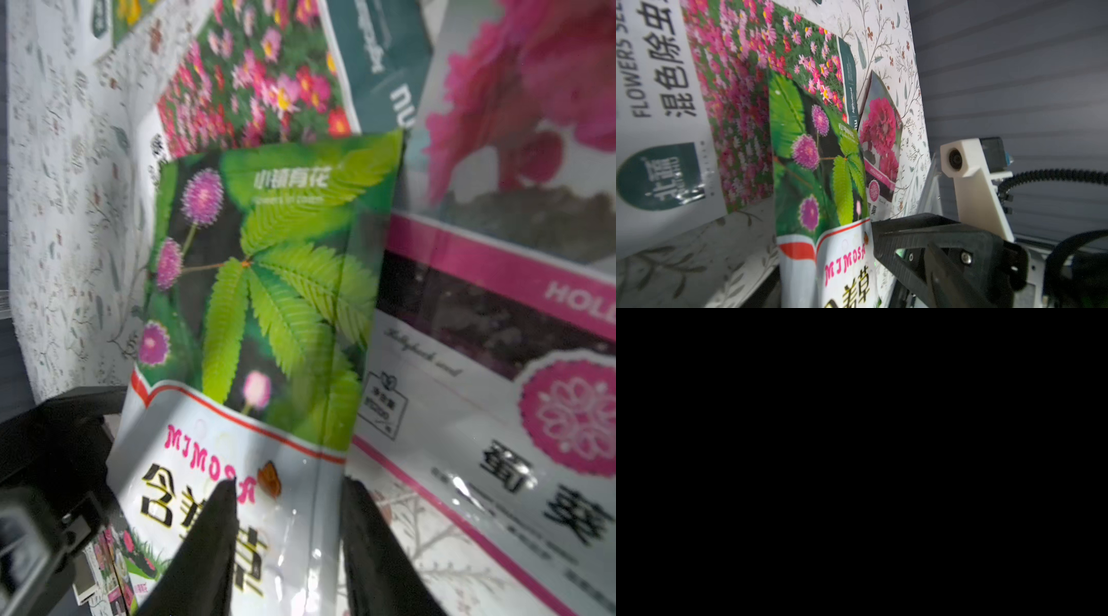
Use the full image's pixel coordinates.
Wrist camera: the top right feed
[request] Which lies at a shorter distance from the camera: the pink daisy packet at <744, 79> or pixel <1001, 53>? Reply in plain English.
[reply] In the depth comparison of the pink daisy packet at <744, 79> and pixel <1001, 53>, the closer one is the pink daisy packet at <744, 79>.
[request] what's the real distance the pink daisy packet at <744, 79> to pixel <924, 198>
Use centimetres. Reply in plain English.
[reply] distance from the pink daisy packet at <744, 79> to pixel <924, 198> is roughly 40.7 cm
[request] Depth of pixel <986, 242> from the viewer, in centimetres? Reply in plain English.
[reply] In camera coordinates, pixel <986, 242> has a depth of 12.2 cm.
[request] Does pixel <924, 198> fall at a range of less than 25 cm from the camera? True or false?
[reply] False
